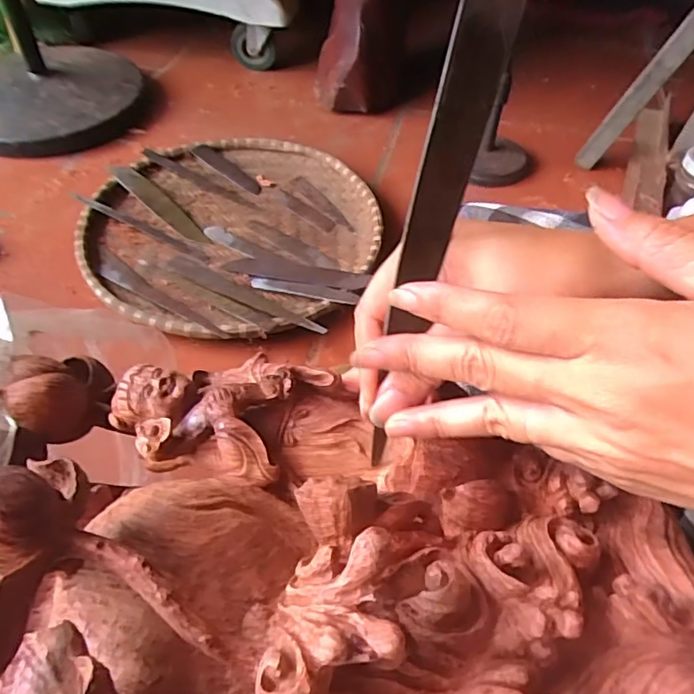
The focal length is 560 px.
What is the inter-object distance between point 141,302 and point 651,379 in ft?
1.66

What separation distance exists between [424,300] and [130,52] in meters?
0.90

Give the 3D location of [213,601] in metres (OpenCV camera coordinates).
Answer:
(-0.040, 0.076, 0.166)

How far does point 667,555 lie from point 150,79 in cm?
90.6

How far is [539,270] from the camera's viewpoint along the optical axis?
21.7 cm

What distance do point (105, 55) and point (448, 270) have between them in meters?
0.81

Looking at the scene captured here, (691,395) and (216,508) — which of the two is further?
(216,508)

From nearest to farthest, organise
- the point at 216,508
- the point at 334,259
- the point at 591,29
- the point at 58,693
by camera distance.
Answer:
1. the point at 58,693
2. the point at 216,508
3. the point at 334,259
4. the point at 591,29

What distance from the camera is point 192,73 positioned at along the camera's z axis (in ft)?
2.86

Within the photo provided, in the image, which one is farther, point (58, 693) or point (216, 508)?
point (216, 508)

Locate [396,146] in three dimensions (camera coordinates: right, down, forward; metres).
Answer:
(0.071, -0.288, 0.802)

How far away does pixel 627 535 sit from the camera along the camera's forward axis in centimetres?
23.3

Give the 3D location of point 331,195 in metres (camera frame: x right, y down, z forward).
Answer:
(-0.020, -0.192, 0.707)

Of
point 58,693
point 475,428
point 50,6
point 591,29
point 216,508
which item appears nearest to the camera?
point 58,693

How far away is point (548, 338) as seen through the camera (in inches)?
7.23

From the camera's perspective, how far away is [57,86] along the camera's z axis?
74.4cm

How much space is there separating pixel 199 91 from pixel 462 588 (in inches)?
33.41

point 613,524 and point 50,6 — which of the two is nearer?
point 613,524

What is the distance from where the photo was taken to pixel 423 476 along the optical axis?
0.23 metres

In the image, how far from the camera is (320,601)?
0.14 meters

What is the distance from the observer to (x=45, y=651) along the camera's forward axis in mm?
145

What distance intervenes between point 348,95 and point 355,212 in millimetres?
226

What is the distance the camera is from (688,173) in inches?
25.45
